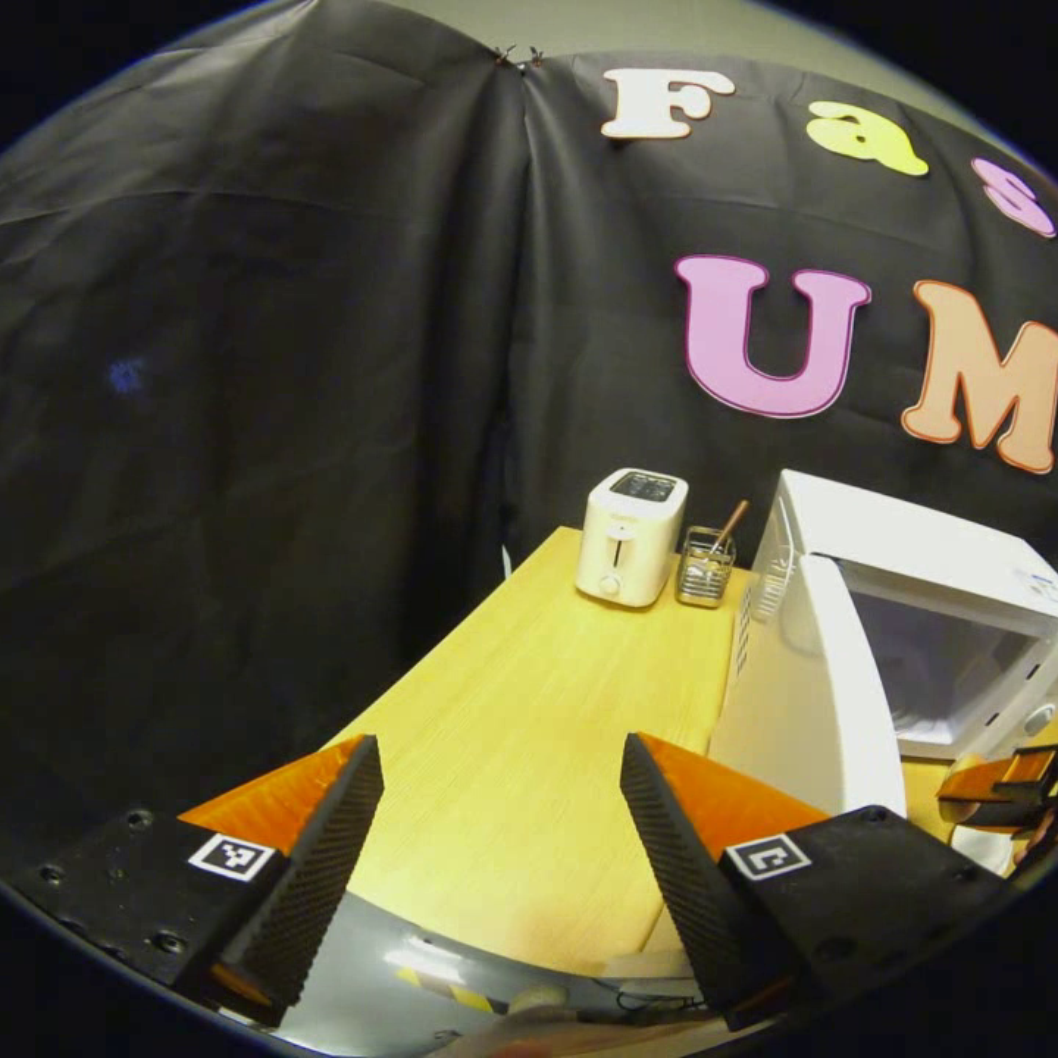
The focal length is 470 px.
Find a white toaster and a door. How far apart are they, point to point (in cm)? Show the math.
White toaster: at (632, 535), depth ≈ 57.7 cm
Door: at (807, 697), depth ≈ 20.2 cm
Difference across the image ≈ 10.1 cm
Depth difference = 57.7 - 20.2 = 37.5 cm
Total distance = sqrt(difference across the image^2 + depth difference^2) = sqrt(10.1^2 + 37.5^2) = 38.8 cm
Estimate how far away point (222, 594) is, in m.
0.44
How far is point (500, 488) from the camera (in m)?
0.90
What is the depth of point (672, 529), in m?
0.59
